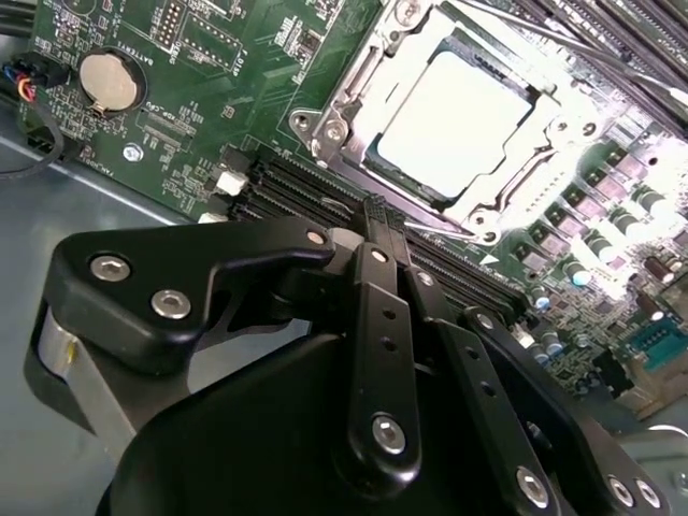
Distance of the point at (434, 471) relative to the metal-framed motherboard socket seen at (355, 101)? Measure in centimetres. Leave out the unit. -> 12.4
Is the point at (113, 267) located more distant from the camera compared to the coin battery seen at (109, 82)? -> Nope
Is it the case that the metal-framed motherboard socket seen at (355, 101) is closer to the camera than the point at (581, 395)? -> Yep
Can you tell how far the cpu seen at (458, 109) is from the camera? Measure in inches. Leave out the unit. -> 5.9
